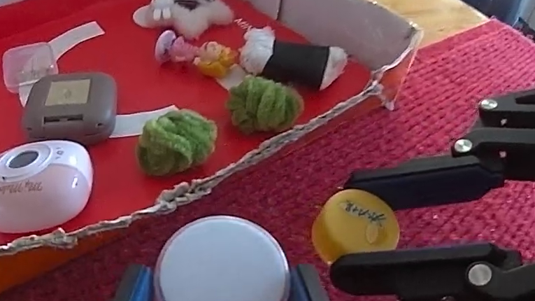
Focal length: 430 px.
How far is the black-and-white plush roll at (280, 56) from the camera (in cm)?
24.5
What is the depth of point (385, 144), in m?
0.226
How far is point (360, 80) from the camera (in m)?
0.246
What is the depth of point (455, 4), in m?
0.421
